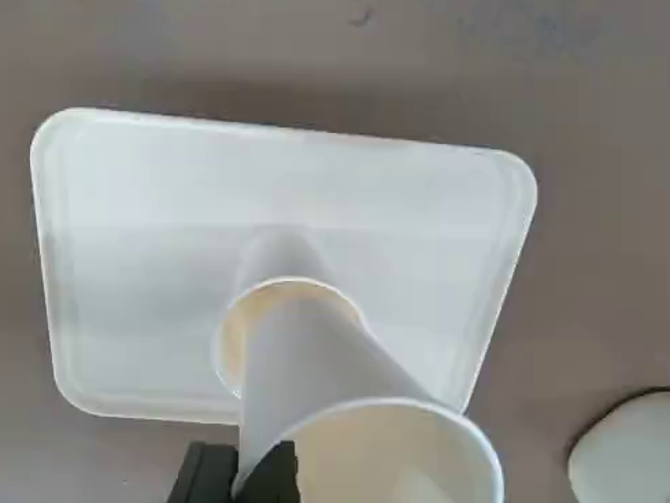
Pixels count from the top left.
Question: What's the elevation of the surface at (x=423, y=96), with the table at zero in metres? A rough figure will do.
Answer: about 0.00 meters

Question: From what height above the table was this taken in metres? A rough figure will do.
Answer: about 0.32 meters

